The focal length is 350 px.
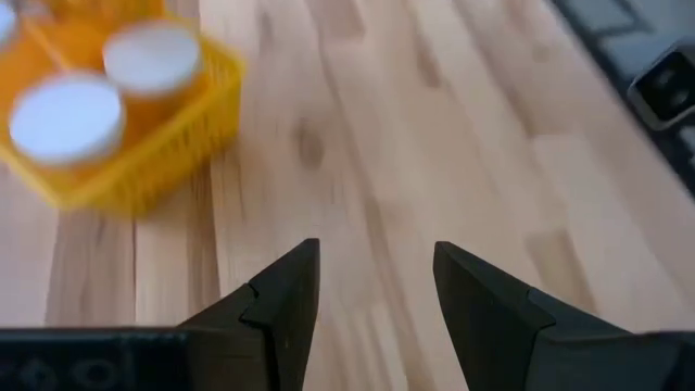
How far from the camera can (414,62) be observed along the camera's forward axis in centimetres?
28.1

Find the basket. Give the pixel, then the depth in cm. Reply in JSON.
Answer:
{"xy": [130, 163], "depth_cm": 16.1}

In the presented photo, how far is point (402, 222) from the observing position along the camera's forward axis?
0.714ft

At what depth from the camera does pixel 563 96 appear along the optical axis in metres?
0.27

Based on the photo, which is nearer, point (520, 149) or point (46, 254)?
point (46, 254)

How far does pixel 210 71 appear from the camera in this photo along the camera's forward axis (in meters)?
0.20

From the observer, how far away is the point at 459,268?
8.6 centimetres

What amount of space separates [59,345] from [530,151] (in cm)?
27.0

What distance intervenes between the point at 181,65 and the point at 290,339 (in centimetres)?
15.3

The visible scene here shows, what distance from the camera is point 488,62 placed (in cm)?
28.6

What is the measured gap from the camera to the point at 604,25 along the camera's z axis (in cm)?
32.1

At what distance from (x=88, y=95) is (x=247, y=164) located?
0.09 meters

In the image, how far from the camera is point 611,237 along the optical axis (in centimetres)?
22.2

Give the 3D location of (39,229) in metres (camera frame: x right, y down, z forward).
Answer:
(-0.178, 0.018, 0.200)

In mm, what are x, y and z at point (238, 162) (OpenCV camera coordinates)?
(-72, -24, 229)

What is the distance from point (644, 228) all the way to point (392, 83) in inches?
7.75

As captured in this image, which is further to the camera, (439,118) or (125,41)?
(439,118)
